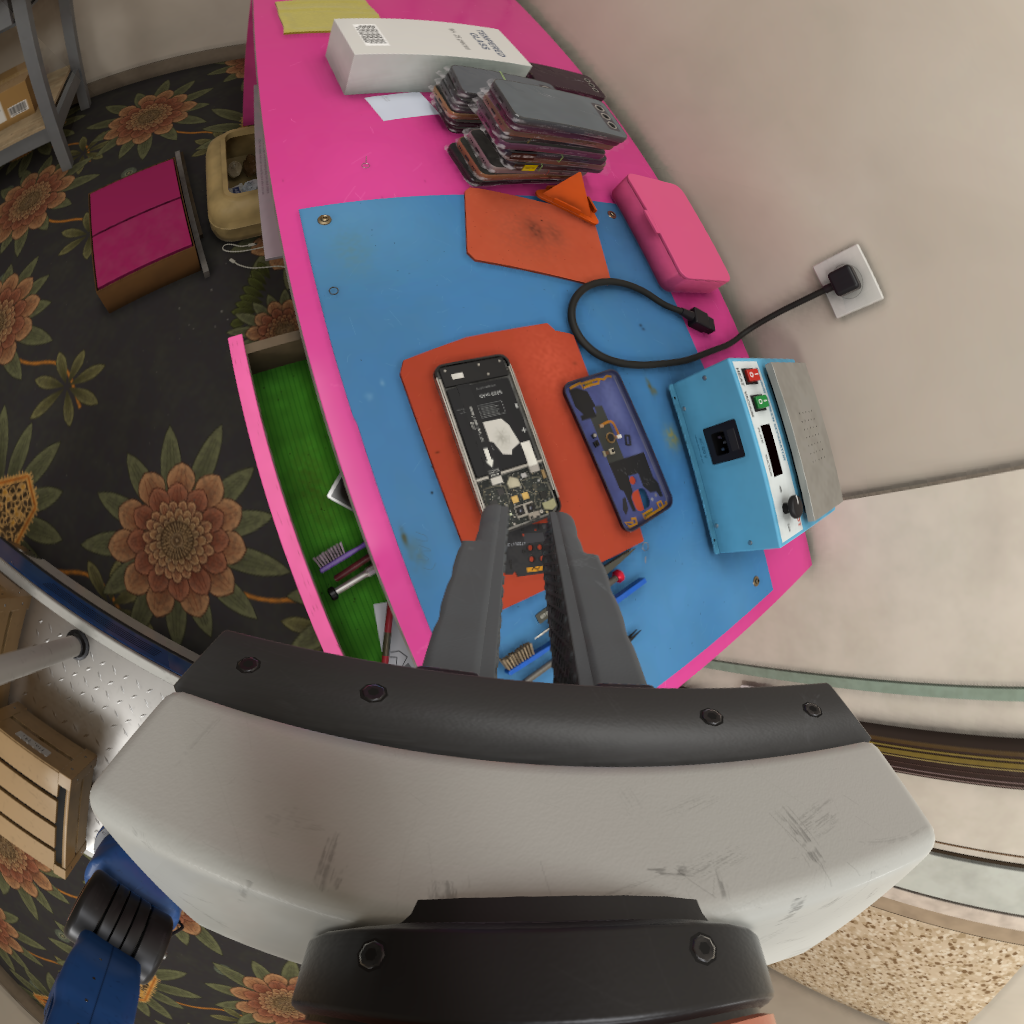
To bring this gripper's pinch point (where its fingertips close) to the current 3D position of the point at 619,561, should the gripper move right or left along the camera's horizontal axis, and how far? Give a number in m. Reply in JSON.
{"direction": "right", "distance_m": 0.101}

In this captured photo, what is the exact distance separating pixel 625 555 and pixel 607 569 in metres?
0.026

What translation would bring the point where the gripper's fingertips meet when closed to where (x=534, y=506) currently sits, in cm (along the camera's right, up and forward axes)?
(1.4, 1.5, 19.7)

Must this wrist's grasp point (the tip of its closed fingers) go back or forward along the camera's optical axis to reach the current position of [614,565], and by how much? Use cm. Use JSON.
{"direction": "forward", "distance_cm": 23.2}

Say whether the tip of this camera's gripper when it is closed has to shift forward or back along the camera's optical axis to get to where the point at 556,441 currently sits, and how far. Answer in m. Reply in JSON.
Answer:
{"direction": "forward", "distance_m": 0.223}

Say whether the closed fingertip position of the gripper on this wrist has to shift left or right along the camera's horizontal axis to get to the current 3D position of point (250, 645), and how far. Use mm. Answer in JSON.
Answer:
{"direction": "left", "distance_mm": 55}

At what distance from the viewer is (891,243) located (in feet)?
1.204

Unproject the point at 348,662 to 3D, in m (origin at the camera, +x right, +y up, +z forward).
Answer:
(-0.029, -0.027, 0.074)

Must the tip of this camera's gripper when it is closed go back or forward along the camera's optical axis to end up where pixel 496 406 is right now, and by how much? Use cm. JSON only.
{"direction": "forward", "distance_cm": 19.1}

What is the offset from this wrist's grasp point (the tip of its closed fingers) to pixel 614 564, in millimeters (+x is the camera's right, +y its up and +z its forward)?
(96, -43, 232)

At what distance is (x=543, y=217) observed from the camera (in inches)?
18.45

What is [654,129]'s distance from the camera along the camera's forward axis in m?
0.580

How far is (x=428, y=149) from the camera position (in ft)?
1.383

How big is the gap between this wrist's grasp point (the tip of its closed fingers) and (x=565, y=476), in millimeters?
231

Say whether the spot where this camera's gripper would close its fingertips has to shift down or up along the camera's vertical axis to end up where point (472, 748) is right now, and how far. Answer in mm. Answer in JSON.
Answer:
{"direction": "down", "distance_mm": 25}

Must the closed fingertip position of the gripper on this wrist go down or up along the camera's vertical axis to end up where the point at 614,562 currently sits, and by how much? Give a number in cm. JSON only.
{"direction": "down", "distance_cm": 4.1}

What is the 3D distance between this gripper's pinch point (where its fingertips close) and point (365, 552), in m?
0.259

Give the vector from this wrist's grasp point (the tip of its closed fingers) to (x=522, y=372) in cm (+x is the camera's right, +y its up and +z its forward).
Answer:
(0.4, 14.5, 21.7)
